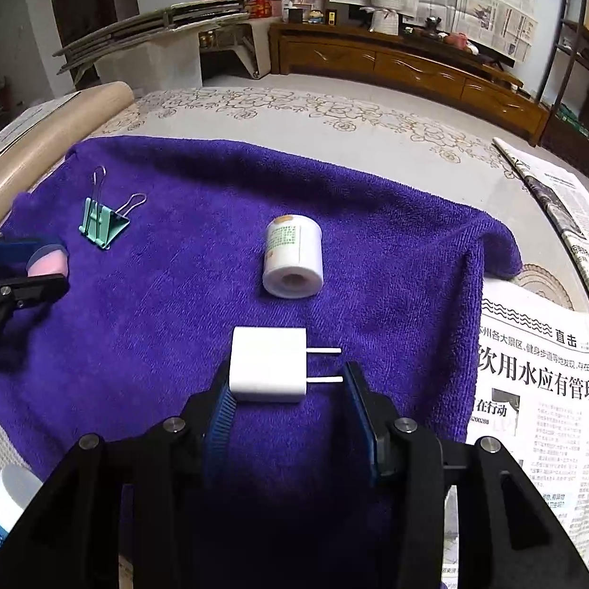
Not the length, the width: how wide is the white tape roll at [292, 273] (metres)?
Approx. 0.026 metres.
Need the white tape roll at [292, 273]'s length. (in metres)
Approx. 0.040 metres.
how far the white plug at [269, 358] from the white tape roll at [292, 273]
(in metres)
Approx. 0.042 metres.
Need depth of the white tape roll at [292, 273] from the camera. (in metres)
Approx. 0.129 metres.
